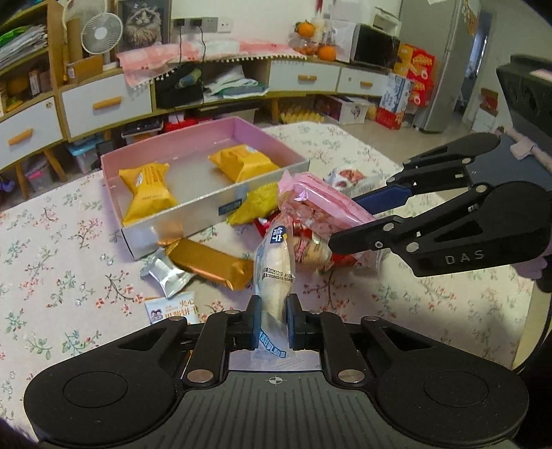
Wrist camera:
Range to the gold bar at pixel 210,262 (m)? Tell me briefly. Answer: Depth: 0.244 meters.
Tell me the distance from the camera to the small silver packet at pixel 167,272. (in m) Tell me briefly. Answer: The depth is 0.226 meters.
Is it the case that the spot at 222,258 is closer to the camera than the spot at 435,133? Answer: Yes
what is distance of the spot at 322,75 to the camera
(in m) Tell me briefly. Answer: The depth is 1.174 meters.
